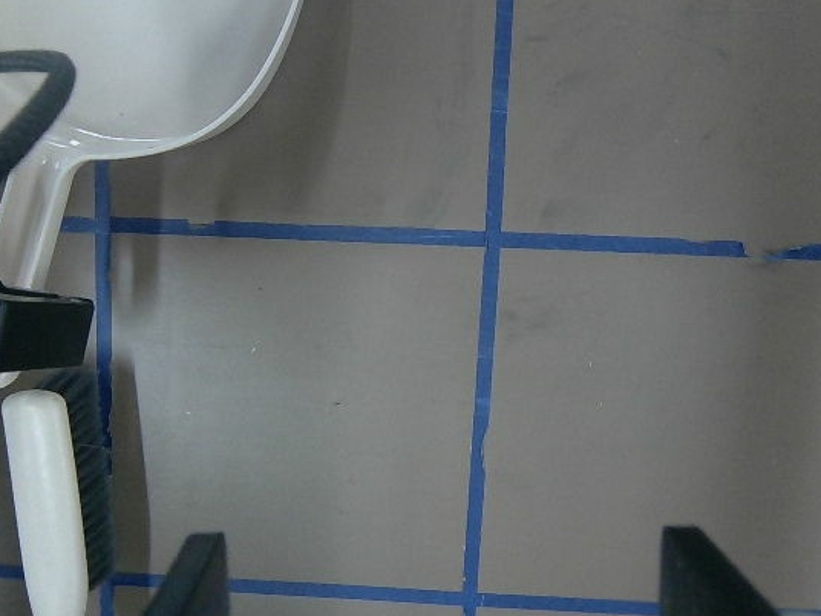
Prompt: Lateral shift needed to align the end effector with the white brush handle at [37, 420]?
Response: Left by 8.5 inches.

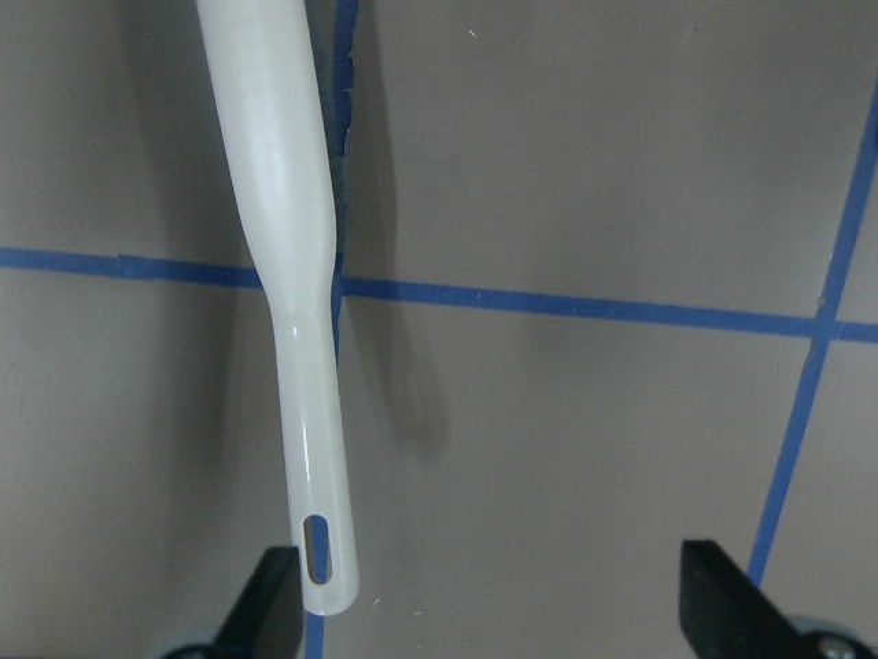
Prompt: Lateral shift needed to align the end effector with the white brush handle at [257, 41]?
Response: Left by 3.0 inches.

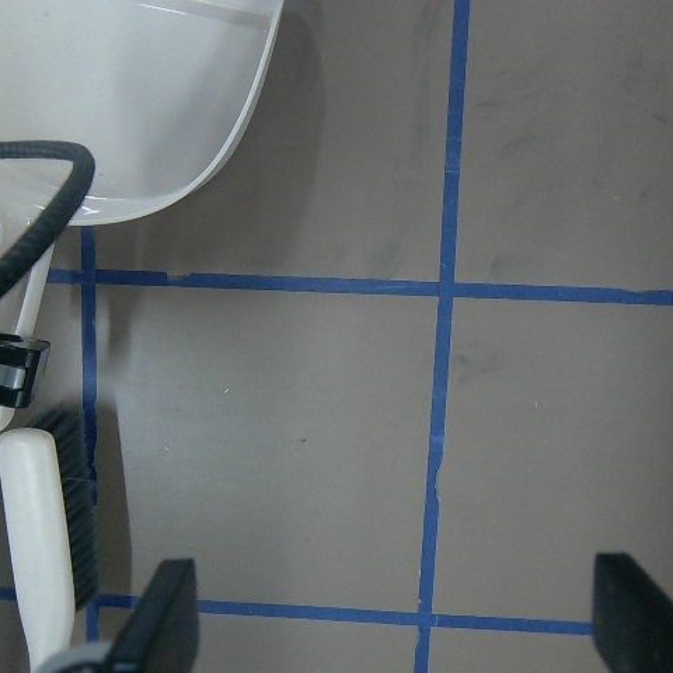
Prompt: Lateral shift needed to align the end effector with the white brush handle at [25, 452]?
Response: Left by 8.4 inches.

